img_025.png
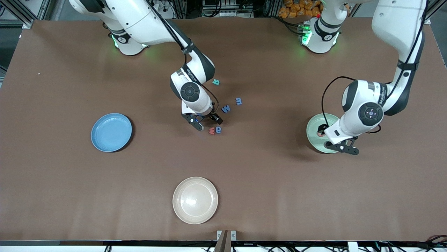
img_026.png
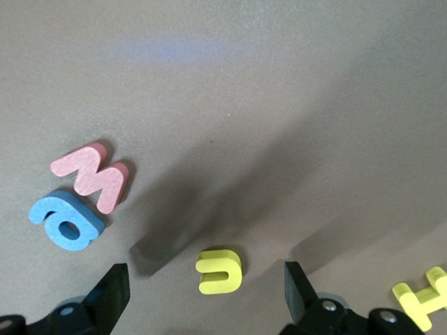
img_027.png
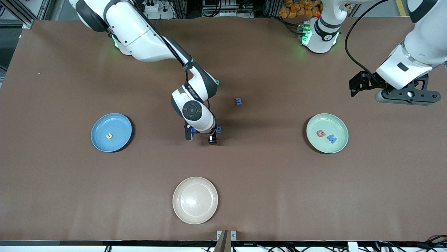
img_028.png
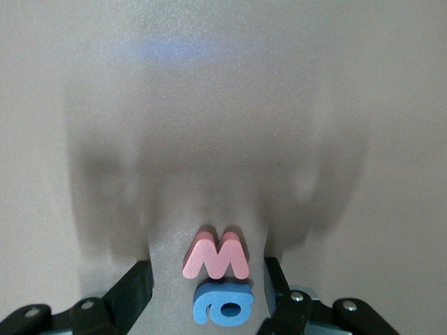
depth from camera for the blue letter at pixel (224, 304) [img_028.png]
About 157 mm from the camera.
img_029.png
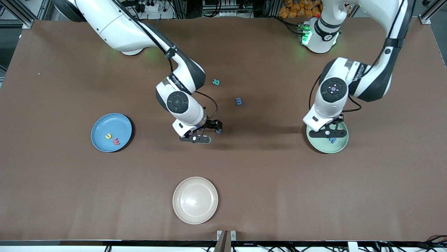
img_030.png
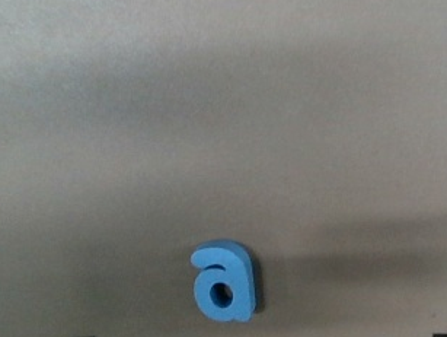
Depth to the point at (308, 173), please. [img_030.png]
The point at (308, 173) sits about 218 mm away.
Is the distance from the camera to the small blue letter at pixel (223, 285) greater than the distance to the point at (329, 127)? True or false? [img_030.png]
True.
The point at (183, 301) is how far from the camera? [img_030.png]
The camera is 252 mm from the point at (183, 301).
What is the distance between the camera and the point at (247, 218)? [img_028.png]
Around 145 mm.
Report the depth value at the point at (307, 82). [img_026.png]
It's 121 mm away.
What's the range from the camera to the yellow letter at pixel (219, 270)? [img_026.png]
Somewhere near 144 mm.
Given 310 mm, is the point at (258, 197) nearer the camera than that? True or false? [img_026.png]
True.
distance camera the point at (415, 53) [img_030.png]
The camera is 194 mm from the point at (415, 53).
